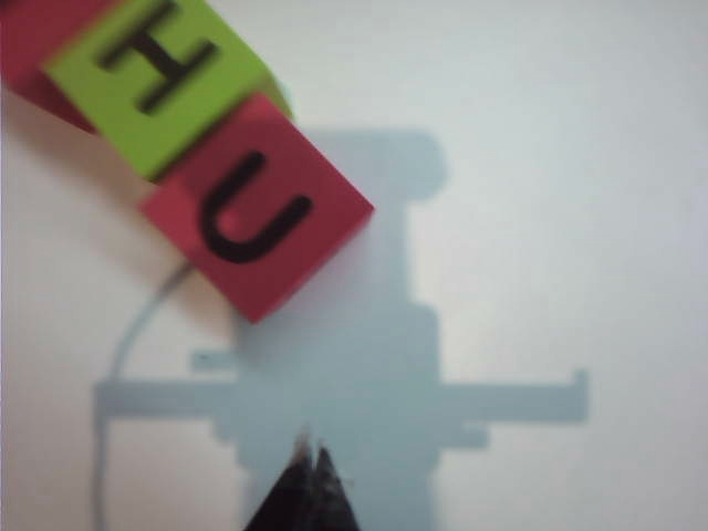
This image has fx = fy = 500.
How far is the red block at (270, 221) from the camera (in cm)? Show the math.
Real size: about 5.3 cm
Opposite edges: (196, 146), (315, 268)
Size in the image = sqrt((315 - 196)^2 + (268 - 146)^2) = 170 px
Distance = focal length * real size / size in the image = 500 * 5.3 / 170 = 15.6 cm
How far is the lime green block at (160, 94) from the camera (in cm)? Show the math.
Real size: about 5.1 cm
Opposite edges: (109, 140), (232, 32)
Size in the image = sqrt((232 - 109)^2 + (140 - 32)^2) = 164 px
Distance = focal length * real size / size in the image = 500 * 5.1 / 164 = 15.5 cm
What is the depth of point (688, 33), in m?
0.202
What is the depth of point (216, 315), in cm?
20.0
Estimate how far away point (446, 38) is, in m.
0.206
